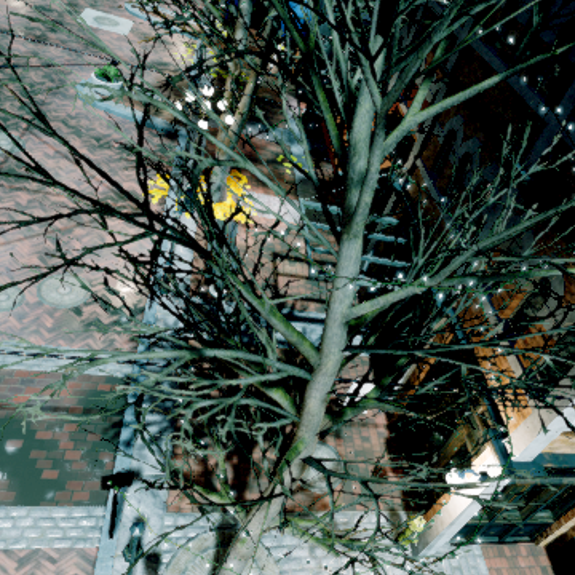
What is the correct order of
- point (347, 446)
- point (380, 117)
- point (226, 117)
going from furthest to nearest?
point (226, 117)
point (347, 446)
point (380, 117)

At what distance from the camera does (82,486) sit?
8947mm

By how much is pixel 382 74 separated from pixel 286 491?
9.00ft

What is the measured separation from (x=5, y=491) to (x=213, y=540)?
329 cm

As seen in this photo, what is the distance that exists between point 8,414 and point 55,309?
255cm

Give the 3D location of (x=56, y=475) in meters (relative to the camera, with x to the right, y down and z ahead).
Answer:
(-3.66, 3.02, 8.99)

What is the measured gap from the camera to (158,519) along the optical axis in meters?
8.68

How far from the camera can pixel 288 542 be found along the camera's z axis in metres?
8.86

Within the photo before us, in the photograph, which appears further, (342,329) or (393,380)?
(393,380)

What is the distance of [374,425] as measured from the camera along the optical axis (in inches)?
433

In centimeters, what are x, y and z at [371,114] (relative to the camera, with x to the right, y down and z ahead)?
(59, -118, 336)

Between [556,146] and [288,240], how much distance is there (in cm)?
898

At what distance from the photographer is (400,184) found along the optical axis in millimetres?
11981

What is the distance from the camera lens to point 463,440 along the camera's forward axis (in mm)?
8676

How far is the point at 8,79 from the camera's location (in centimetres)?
1767

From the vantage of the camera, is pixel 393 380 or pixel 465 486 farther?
pixel 393 380

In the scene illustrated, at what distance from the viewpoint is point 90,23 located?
2287cm

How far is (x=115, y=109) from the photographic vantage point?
17.8 metres

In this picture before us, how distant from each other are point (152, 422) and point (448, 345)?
7.32 metres

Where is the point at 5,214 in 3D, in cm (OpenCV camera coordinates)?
(-662, -179, 1306)

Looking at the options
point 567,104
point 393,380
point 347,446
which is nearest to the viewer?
point 393,380

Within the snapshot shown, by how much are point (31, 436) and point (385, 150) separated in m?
8.42

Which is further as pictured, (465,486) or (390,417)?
(390,417)
